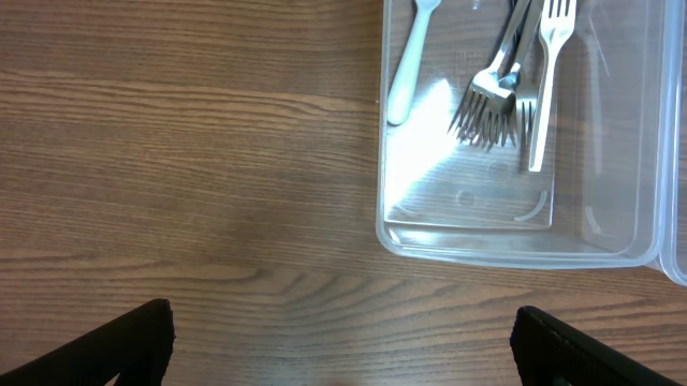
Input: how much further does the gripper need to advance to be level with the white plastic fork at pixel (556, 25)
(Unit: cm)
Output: Something like 27.1 centimetres.
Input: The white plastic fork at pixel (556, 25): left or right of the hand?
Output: Hmm, right.
